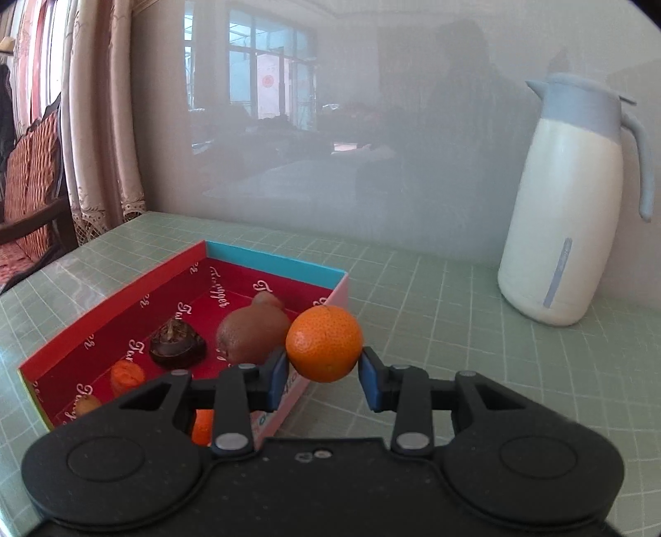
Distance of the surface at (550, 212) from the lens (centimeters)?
23.0 cm

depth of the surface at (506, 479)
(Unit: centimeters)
4.1 cm

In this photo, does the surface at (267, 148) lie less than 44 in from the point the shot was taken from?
Yes

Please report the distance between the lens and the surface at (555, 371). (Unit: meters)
0.213 m

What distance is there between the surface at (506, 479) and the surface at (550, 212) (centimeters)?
28.1 cm

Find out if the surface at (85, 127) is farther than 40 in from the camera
No

